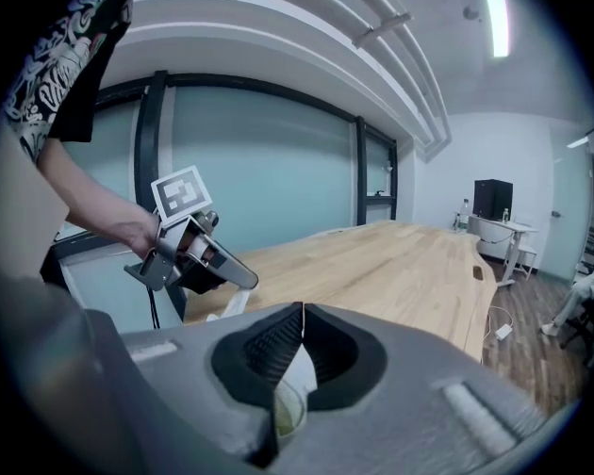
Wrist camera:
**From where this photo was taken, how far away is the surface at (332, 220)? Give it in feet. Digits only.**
4.5

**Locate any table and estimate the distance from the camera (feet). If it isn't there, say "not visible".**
(402, 260), 1.4 ft

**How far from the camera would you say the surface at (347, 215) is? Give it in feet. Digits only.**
4.8

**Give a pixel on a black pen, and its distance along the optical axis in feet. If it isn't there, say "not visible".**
not visible

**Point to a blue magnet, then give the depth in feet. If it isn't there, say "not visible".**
not visible

